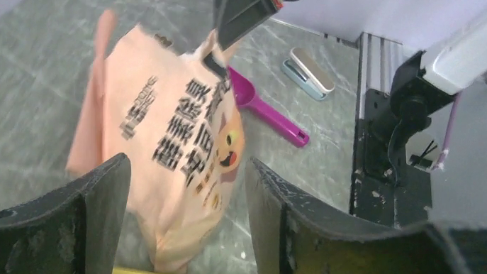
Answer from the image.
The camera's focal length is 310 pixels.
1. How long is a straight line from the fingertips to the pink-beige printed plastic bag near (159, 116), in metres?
0.116 metres
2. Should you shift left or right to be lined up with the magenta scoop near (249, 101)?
right
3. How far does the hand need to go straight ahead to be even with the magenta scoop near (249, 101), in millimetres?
265 millimetres
